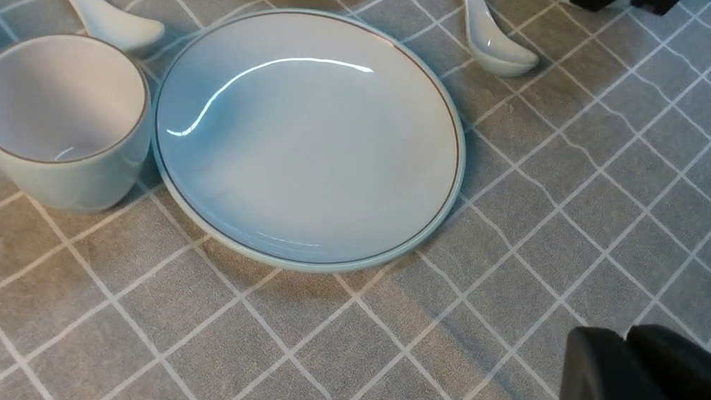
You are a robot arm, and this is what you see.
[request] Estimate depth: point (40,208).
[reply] 33.9 centimeters
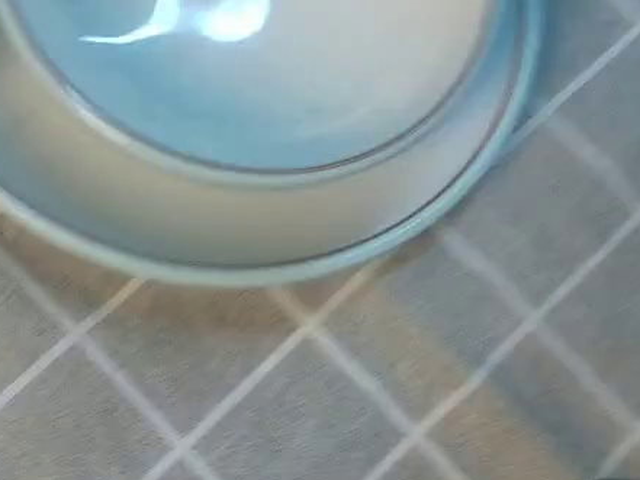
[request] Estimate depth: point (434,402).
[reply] 34.8 centimeters
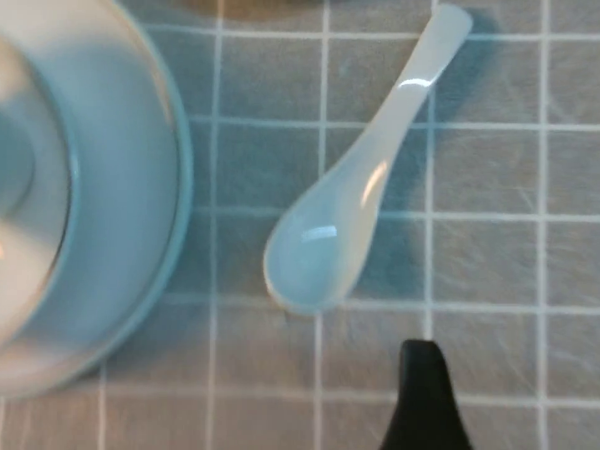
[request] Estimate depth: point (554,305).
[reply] 22.4 centimeters
